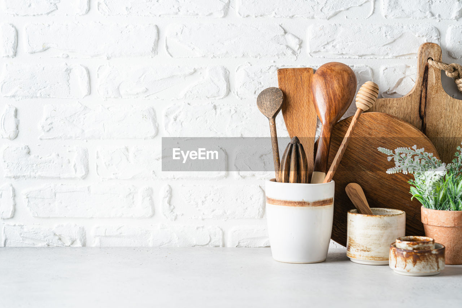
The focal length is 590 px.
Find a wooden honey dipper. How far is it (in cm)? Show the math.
Location: (362, 106)
Edges: (326, 182), (372, 82)
Size in pixels = √((372 - 326)² + (182 - 82)²) = 110 px
Physical size ≈ 18.8 cm
Distance = focal length · physical size / size in pixels = 590 · 18.8 / 110 = 100.8 cm
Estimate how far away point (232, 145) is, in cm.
111.1
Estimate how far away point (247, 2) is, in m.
1.094
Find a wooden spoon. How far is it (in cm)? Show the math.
Location: (330, 106)
Edges: (316, 183), (337, 62)
Size in pixels = √((337 - 316)² + (183 - 62)²) = 123 px
Physical size ≈ 21.8 cm
Distance = focal length · physical size / size in pixels = 590 · 21.8 / 123 = 104.6 cm
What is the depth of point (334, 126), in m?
1.067
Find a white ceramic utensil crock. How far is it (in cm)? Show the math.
Location: (299, 220)
Edges: (297, 183), (301, 263)
Size in pixels = √((301 - 297)² + (263 - 183)²) = 80 px
Physical size ≈ 13.4 cm
Distance = focal length · physical size / size in pixels = 590 · 13.4 / 80 = 98.8 cm
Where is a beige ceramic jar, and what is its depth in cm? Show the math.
Location: (373, 234)
Edges: (348, 257), (402, 210)
Size in pixels = √((402 - 348)² + (257 - 210)²) = 72 px
Physical size ≈ 11.9 cm
Distance = focal length · physical size / size in pixels = 590 · 11.9 / 72 = 97.5 cm
